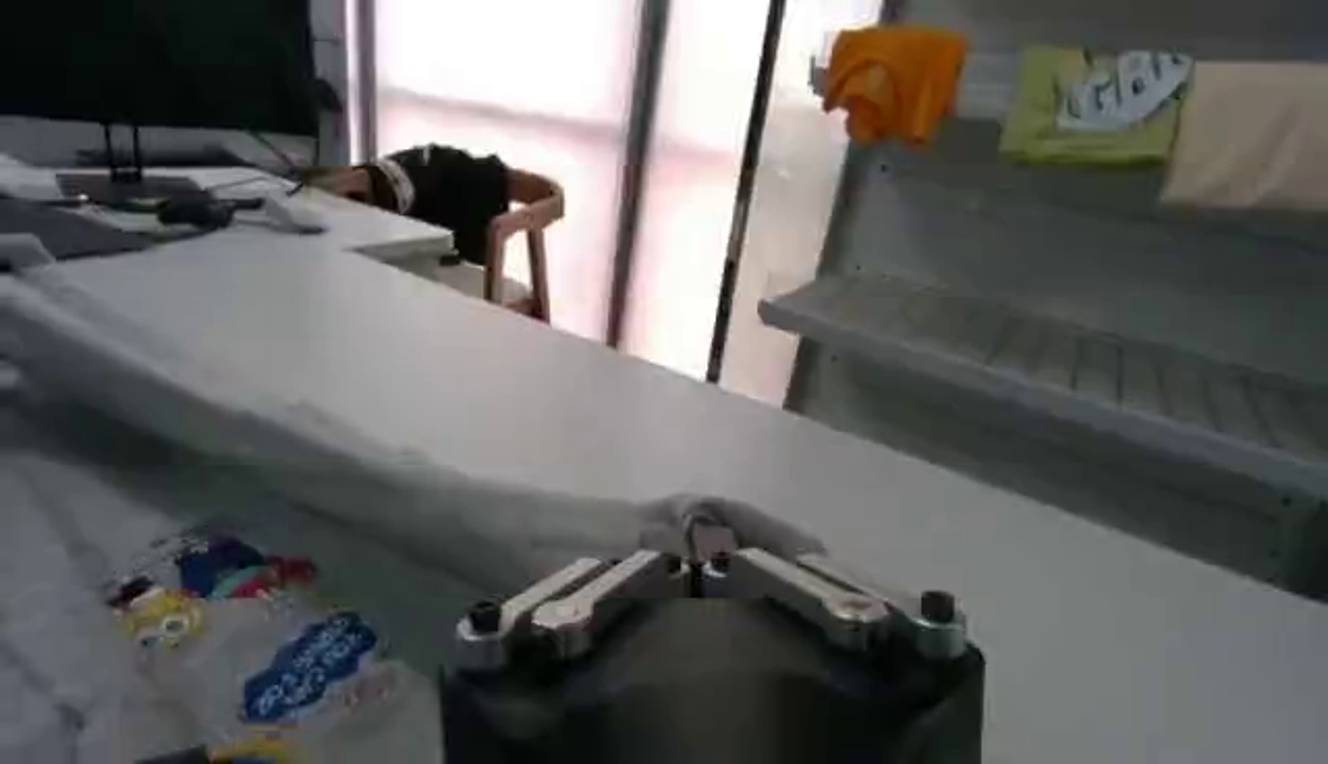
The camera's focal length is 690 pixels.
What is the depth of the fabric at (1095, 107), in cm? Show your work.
Real span: about 13.4 cm
Opposite edges: (1092, 162), (1098, 55)
Apparent span = sqrt((1098 - 1092)^2 + (162 - 55)^2) = 107 px
Depth = focal length * real span / apparent span = 690 * 13.4 / 107 = 86.4 cm
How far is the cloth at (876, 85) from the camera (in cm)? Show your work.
Real span: about 18.0 cm
Opposite edges: (826, 85), (957, 85)
Apparent span = 957 - 826 = 131 px
Depth = focal length * real span / apparent span = 690 * 18.0 / 131 = 94.8 cm
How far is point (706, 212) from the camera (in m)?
1.851
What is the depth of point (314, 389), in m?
0.511
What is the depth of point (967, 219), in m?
1.295
